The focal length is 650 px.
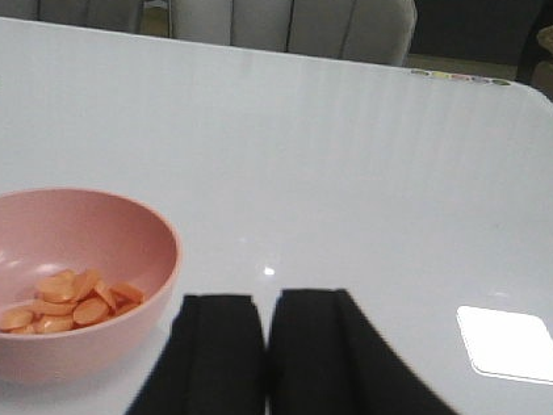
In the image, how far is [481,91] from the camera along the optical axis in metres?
0.849

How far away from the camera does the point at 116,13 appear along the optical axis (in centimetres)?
125.1

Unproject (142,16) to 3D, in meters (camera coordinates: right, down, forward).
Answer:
(-0.265, -0.378, 1.252)

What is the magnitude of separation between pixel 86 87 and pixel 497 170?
43.7cm

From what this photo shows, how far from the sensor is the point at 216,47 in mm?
874

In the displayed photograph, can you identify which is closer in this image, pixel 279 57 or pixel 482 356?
pixel 482 356

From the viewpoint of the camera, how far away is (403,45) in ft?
3.951

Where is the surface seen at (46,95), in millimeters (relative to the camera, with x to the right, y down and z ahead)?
(-240, -117, 663)

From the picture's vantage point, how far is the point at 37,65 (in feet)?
2.414

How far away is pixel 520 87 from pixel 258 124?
421mm

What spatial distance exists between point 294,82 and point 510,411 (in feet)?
1.687

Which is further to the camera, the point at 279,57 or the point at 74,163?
the point at 279,57

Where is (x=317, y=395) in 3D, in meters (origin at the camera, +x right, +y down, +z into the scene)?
(0.006, 0.027, 0.095)

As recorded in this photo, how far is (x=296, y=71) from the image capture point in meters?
0.831

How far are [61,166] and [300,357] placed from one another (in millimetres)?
475

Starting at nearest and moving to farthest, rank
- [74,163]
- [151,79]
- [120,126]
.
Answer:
1. [74,163]
2. [120,126]
3. [151,79]

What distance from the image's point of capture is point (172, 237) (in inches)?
14.60

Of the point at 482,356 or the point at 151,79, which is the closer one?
the point at 482,356

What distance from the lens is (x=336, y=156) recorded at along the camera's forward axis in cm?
62.3

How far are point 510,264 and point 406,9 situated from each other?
80.9cm

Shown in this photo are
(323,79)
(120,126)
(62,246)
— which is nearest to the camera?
(62,246)

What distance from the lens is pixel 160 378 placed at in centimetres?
9.7
